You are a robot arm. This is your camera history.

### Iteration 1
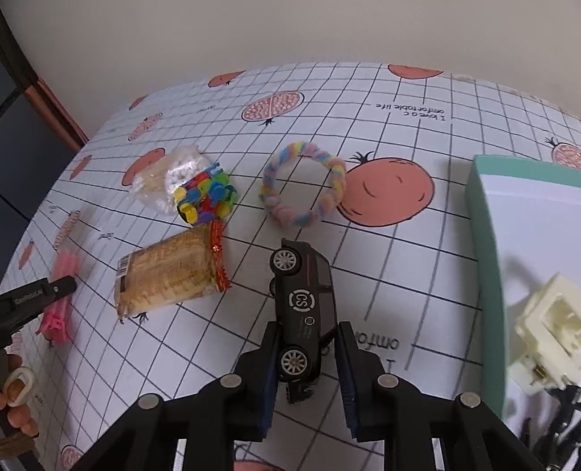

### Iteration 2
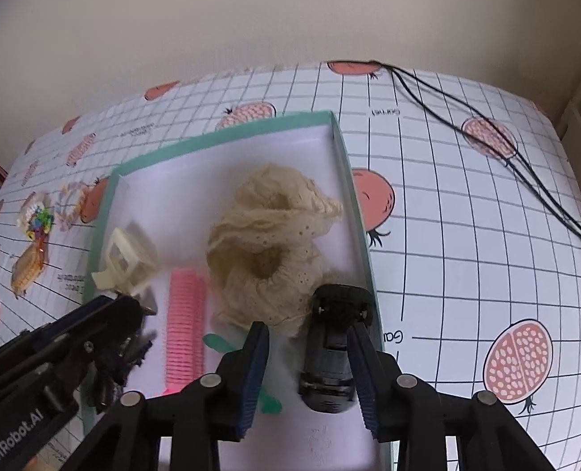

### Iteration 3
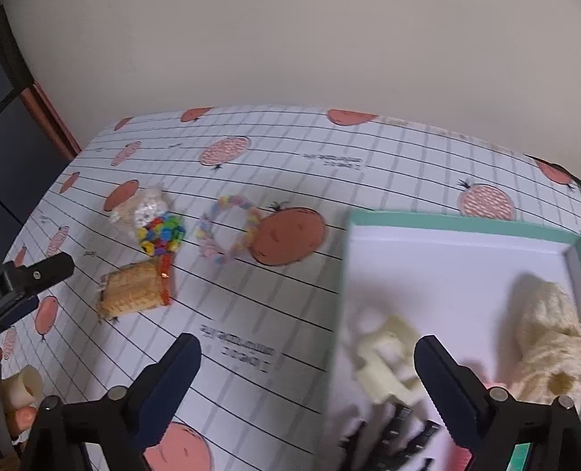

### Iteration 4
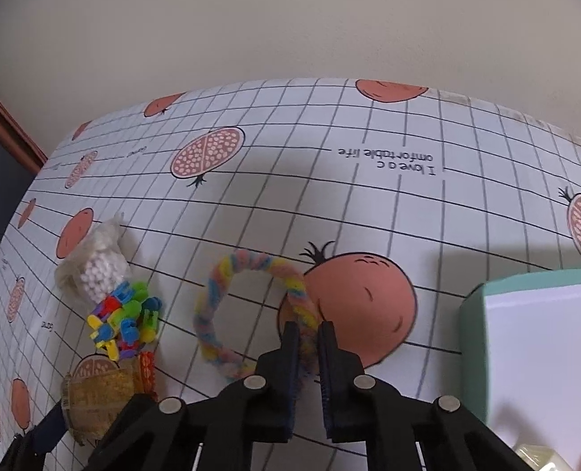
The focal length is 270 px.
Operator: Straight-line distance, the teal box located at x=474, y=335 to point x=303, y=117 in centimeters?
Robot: 20.5
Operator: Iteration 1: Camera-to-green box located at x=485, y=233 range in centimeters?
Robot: 11.8
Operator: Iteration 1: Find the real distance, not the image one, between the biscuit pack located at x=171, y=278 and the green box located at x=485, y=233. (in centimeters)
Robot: 18.7
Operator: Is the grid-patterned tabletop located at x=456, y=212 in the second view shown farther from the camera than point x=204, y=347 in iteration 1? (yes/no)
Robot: yes
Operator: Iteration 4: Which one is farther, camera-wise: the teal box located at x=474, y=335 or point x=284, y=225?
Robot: point x=284, y=225
